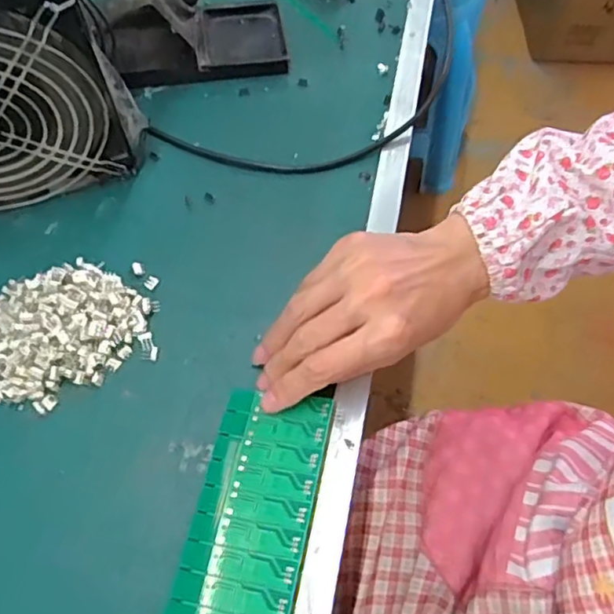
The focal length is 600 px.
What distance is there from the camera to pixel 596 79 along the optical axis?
162.7 centimetres

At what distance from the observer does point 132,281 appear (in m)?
0.384

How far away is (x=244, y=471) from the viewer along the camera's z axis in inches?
12.90

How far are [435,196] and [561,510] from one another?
1059mm

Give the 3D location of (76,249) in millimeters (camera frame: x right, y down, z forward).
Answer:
(-149, -38, 395)

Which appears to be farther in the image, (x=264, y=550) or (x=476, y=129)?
(x=476, y=129)

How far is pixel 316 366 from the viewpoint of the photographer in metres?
0.310

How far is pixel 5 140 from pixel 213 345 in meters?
0.171

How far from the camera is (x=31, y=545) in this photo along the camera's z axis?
1.064ft

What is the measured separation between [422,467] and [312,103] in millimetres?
300

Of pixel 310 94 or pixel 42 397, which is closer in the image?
pixel 42 397

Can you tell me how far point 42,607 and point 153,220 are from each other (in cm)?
23.2

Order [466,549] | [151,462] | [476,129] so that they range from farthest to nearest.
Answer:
[476,129] → [466,549] → [151,462]

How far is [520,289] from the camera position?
0.353m

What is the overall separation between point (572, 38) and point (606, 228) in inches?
56.47

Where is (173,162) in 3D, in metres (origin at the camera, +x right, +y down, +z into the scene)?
(-0.094, -0.104, 0.428)

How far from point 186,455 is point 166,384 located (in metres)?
0.044

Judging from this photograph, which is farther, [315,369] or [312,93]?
[312,93]

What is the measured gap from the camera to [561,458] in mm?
427

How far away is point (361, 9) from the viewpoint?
504 millimetres

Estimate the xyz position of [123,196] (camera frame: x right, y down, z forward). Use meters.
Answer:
(-0.125, -0.077, 0.415)

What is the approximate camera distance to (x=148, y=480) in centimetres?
33.8

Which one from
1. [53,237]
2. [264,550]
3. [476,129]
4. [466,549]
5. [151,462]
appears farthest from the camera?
[476,129]
